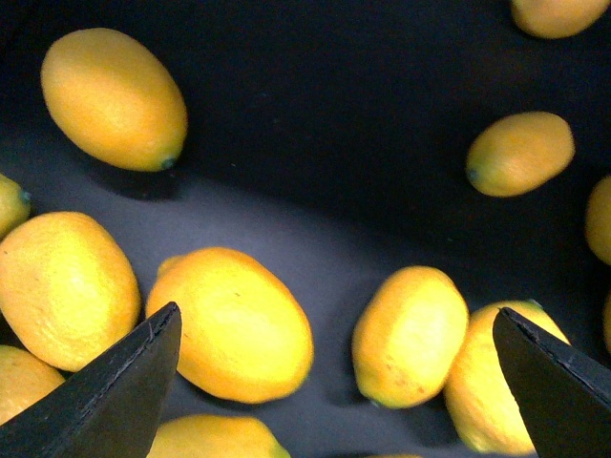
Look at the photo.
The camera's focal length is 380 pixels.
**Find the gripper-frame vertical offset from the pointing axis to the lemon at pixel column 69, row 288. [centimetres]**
Move 3.4 centimetres down.

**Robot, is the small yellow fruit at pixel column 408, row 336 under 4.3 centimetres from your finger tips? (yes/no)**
no

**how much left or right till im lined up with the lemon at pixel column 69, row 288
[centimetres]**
Should be 11.2 centimetres to the left.

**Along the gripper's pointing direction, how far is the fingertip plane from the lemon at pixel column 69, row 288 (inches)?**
Estimated 2.2 inches.

